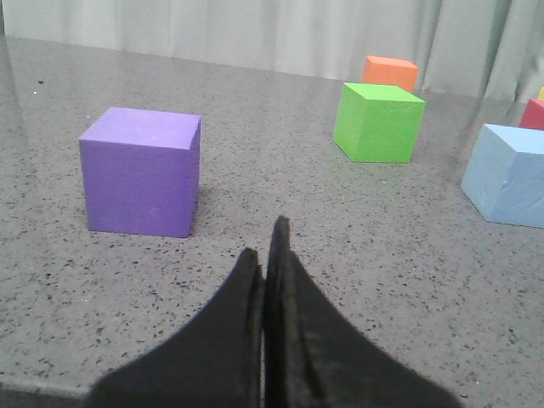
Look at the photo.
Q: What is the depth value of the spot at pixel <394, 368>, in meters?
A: I'd say 0.066 m.
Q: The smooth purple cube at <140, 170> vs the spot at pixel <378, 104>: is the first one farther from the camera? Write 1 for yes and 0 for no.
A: 0
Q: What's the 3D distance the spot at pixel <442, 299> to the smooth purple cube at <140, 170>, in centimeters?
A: Close to 18.4 cm.
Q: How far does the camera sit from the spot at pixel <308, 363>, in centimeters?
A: Estimated at 6.7 cm.
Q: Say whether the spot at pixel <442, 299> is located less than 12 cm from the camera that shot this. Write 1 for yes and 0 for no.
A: 0
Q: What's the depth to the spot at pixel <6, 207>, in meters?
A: Roughly 0.265 m from the viewpoint.
